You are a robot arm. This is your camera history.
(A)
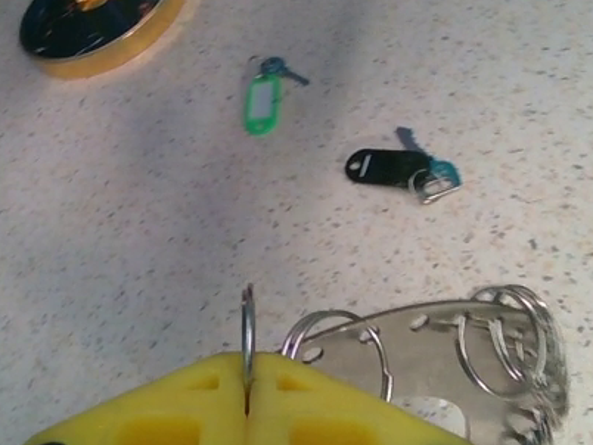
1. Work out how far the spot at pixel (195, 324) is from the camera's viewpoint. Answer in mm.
308 mm.
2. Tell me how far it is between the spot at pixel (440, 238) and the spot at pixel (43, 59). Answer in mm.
339 mm.
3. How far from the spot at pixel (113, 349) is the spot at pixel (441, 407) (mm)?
172 mm.
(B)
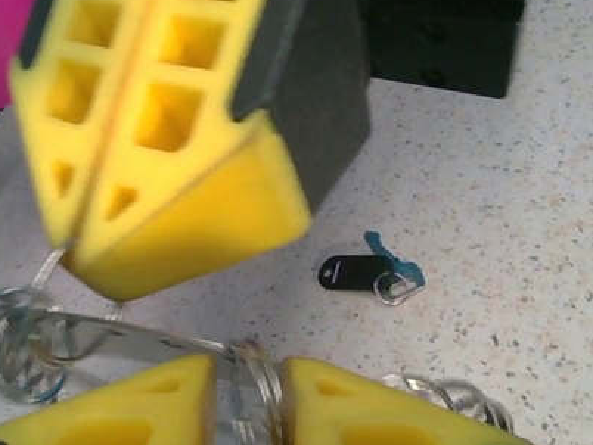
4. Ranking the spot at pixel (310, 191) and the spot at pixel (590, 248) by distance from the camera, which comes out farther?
The spot at pixel (590, 248).
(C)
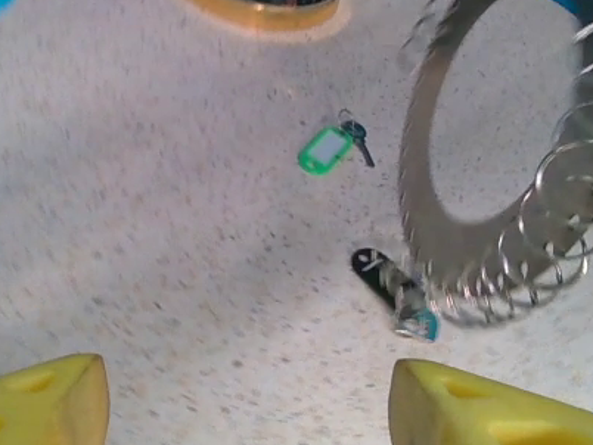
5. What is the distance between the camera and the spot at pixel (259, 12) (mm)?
436 mm.
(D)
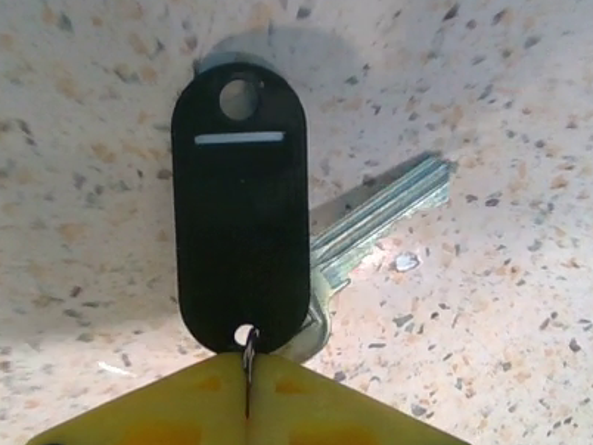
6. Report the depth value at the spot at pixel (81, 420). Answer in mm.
70 mm.
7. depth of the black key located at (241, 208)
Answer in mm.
93 mm.
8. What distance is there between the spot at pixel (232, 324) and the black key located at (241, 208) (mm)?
20 mm.
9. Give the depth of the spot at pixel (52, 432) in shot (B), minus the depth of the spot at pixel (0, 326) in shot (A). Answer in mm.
-275 mm.
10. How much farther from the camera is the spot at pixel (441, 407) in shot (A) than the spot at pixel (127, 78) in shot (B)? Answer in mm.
172 mm.
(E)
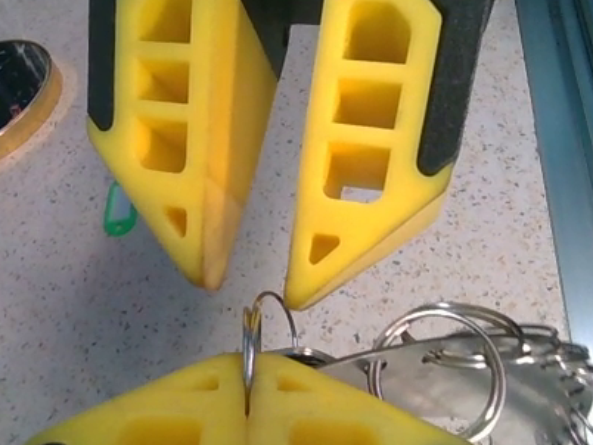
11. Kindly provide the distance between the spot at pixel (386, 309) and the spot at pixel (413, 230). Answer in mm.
207 mm.
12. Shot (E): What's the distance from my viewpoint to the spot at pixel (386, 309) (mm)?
306 mm.
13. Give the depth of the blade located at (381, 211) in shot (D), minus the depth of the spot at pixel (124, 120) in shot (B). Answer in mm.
25 mm.
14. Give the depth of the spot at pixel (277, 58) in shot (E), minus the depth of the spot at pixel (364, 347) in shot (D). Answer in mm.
27 mm.
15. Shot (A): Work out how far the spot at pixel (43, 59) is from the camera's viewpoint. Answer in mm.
438 mm.
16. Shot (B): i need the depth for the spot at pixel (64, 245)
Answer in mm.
85 mm.
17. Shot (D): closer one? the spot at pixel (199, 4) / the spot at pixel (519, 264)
The spot at pixel (199, 4).
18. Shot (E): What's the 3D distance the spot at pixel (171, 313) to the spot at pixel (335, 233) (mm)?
245 mm.
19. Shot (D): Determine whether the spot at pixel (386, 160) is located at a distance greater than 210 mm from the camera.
No.
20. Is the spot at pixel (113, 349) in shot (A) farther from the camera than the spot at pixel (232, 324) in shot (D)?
Yes.
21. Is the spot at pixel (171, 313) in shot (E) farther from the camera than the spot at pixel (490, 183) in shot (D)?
Yes.
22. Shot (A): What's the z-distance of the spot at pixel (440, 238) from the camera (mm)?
296 mm.
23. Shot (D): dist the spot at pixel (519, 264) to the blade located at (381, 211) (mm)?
35 mm.
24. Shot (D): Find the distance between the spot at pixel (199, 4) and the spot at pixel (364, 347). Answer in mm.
75 mm.
